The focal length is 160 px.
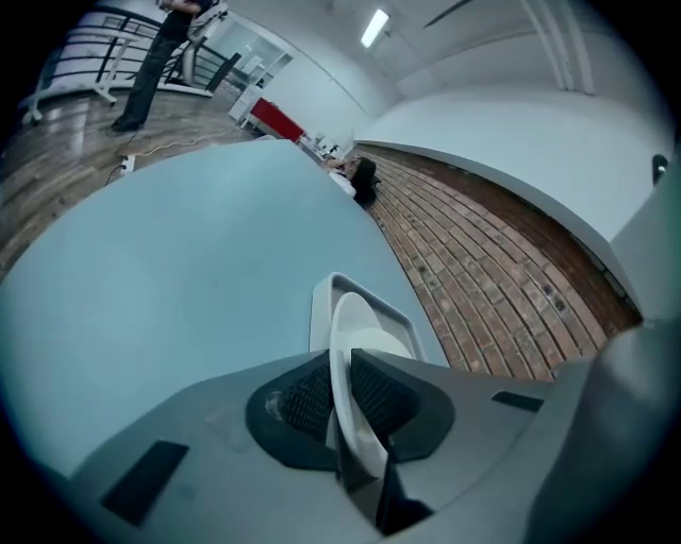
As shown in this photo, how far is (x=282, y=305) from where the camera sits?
13.9 cm

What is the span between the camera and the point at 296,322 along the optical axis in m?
0.140

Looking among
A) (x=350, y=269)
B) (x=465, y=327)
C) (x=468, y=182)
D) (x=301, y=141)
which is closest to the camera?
(x=350, y=269)

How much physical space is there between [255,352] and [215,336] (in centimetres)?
2.9

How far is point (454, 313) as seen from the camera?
1.738 feet

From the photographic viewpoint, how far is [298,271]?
18.5 cm

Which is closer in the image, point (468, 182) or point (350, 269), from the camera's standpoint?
point (350, 269)

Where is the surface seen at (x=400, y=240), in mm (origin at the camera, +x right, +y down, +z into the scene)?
(342, -177, 918)

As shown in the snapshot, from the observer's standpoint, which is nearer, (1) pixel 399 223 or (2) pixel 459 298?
(2) pixel 459 298

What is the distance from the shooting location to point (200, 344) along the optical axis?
7.2cm

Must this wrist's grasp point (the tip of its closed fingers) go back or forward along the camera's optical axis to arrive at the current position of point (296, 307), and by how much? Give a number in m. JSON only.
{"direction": "forward", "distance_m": 0.041}

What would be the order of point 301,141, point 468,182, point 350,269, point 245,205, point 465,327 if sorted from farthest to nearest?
point 301,141
point 468,182
point 465,327
point 350,269
point 245,205

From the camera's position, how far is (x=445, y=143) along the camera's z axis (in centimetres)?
83.3

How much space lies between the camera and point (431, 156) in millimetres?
1014

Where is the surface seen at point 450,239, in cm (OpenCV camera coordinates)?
(51.8, -14.8, 68.5)

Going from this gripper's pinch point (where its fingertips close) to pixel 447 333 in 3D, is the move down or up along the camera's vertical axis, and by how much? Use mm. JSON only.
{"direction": "down", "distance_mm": 182}

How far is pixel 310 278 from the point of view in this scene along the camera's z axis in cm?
19.4

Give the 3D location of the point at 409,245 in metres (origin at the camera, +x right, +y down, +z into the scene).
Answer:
(0.367, -0.135, 0.852)

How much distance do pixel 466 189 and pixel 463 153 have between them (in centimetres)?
22.4

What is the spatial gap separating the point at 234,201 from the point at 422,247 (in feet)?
2.718

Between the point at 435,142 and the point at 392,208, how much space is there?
636 millimetres

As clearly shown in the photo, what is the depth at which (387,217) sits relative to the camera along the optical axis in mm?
1116

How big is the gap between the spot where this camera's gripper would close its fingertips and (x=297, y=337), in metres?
0.052

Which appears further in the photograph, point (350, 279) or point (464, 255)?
point (464, 255)

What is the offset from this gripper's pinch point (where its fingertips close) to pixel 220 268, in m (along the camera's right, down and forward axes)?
(-0.106, -0.055, 0.001)

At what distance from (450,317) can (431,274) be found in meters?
0.214

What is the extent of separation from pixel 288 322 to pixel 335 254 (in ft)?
0.588
